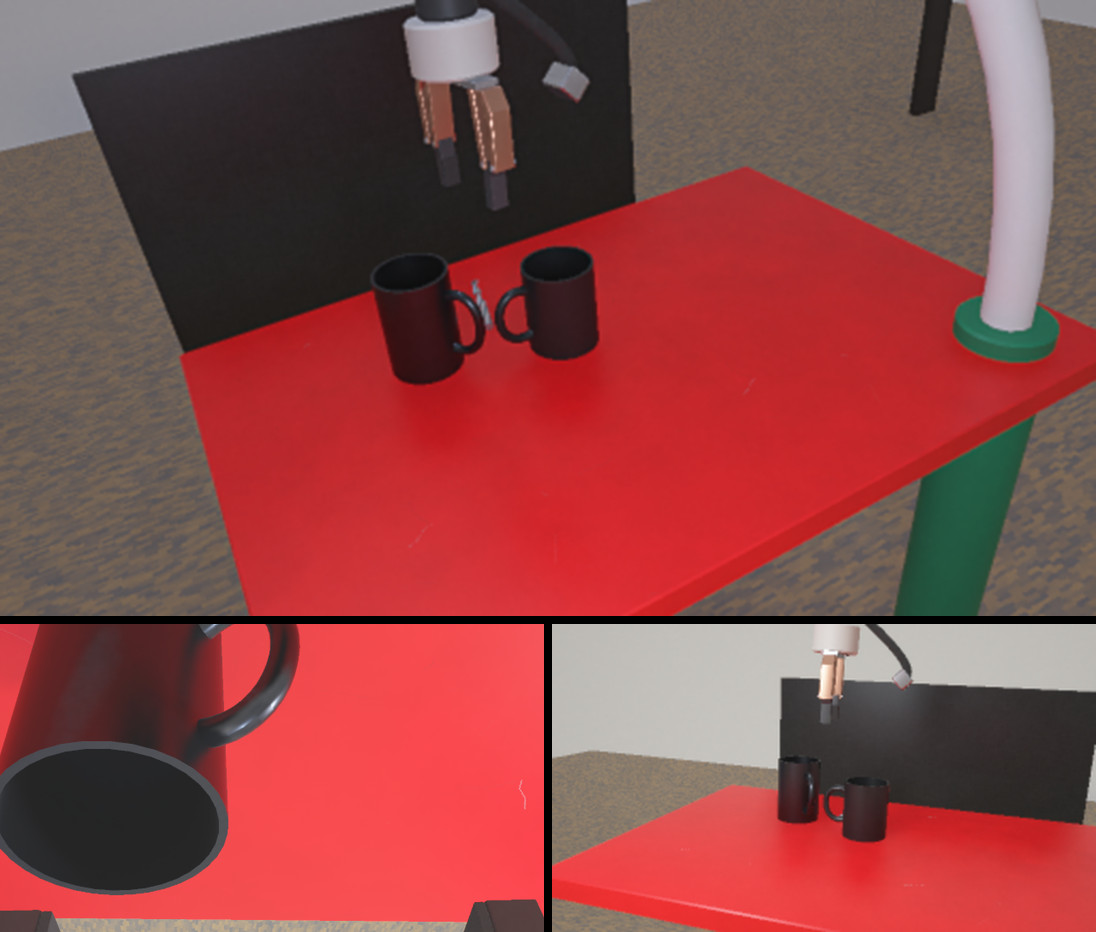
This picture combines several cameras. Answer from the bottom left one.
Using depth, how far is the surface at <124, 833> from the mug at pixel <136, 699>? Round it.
0.07 meters.
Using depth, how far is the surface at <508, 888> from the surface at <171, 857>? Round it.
0.29 meters.
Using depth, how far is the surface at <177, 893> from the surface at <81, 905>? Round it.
0.06 meters.
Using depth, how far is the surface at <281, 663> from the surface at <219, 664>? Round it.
0.06 meters.
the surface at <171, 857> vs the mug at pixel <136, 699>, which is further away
The surface at <171, 857>.
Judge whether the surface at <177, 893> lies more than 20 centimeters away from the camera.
Yes.
